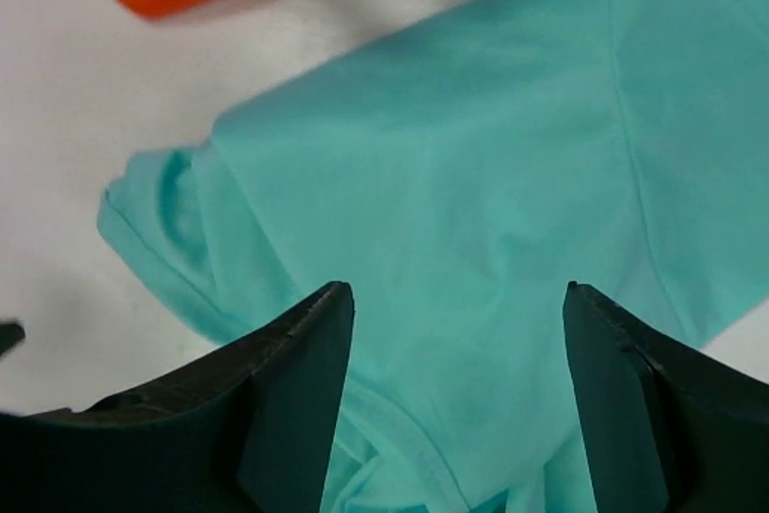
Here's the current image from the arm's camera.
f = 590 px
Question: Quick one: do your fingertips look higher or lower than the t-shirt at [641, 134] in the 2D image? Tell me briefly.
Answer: In the 2D image, the fingertips appear lower than the t-shirt at [641, 134].

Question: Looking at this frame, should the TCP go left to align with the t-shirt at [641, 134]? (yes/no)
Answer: No.

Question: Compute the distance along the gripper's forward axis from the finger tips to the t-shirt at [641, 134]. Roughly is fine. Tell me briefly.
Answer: Approximately 134mm.

